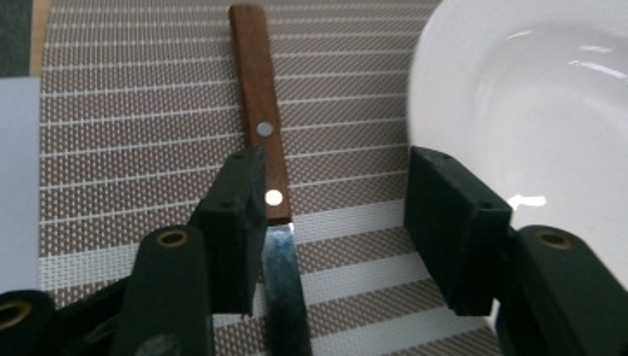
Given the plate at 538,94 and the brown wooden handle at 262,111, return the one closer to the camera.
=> brown wooden handle
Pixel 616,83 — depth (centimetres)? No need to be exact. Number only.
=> 20
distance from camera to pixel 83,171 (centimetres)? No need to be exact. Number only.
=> 14
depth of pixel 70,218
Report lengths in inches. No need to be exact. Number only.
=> 5
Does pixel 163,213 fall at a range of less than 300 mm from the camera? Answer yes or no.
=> yes
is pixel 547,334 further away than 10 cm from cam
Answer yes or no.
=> no
